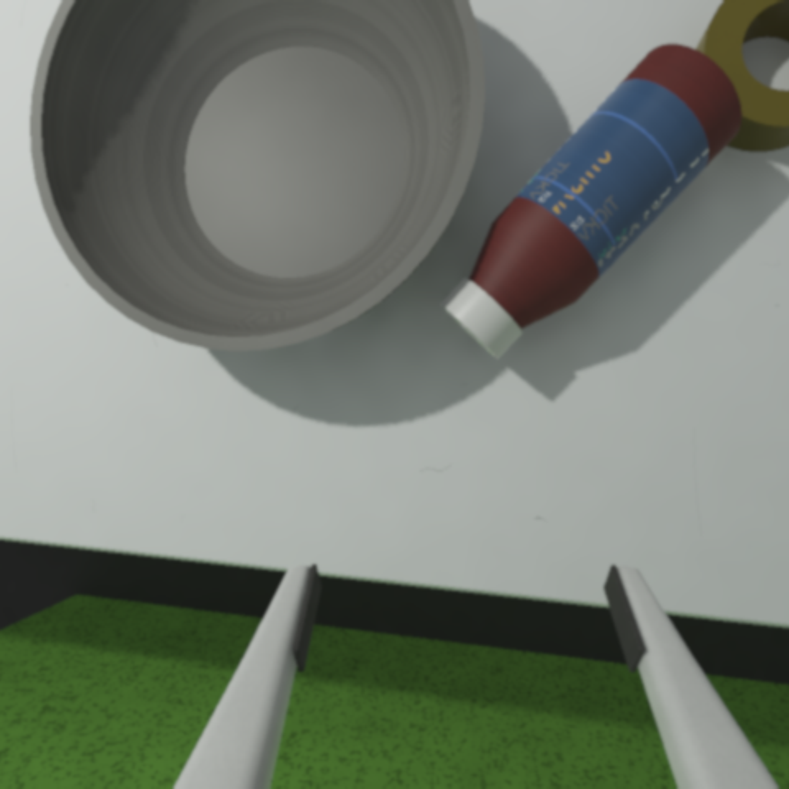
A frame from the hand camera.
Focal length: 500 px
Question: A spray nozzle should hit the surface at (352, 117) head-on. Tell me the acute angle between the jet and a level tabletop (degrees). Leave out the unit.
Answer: 90

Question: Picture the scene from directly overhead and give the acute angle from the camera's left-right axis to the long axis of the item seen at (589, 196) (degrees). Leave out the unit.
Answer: 46

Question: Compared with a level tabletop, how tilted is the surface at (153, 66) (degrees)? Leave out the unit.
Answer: 48

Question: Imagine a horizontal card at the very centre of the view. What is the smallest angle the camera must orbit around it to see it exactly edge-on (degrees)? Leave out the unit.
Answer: 77

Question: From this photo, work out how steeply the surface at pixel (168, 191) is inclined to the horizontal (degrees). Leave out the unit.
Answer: 42

